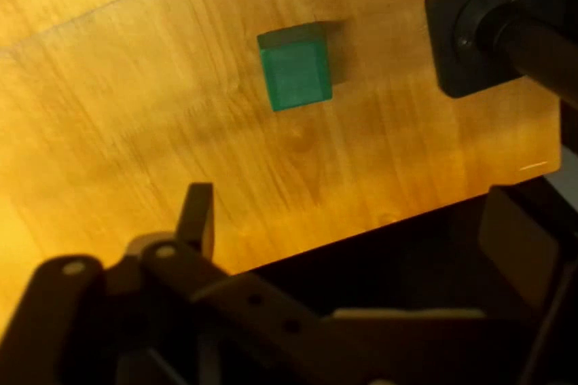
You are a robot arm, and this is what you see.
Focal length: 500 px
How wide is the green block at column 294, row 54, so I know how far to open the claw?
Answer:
3.7 cm.
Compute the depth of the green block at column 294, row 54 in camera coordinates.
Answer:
28.1 cm.
